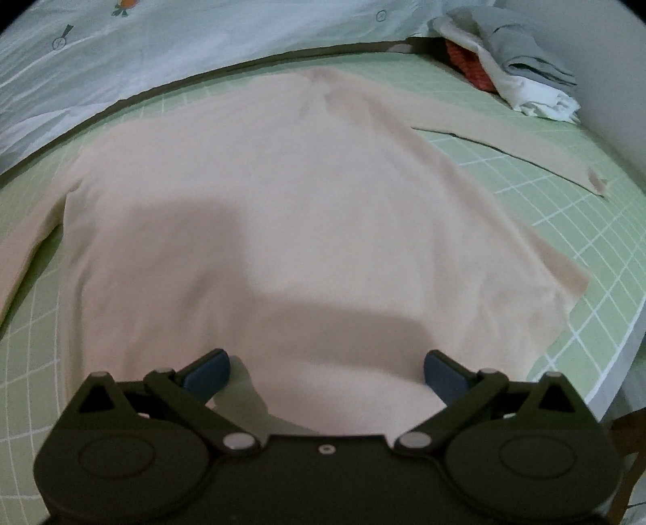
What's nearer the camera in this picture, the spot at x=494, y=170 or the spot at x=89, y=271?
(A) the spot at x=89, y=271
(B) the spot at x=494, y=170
(A) the spot at x=89, y=271
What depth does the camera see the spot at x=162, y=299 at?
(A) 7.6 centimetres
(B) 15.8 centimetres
(B) 15.8 centimetres
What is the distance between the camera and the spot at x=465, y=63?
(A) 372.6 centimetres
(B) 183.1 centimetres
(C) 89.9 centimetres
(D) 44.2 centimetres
(D) 44.2 centimetres
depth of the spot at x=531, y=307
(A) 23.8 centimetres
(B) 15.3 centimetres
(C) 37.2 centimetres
(B) 15.3 centimetres
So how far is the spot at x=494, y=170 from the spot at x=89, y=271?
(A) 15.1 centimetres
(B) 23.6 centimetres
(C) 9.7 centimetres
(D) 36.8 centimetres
(D) 36.8 centimetres
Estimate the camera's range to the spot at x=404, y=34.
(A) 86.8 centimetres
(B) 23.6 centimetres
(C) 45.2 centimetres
(C) 45.2 centimetres
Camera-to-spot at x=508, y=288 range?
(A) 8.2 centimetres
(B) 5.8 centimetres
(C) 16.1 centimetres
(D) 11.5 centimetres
(C) 16.1 centimetres
